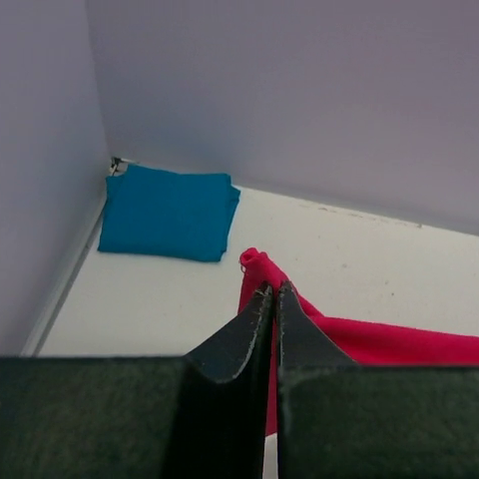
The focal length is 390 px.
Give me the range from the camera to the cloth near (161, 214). about 73 cm
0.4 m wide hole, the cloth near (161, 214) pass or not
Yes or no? yes
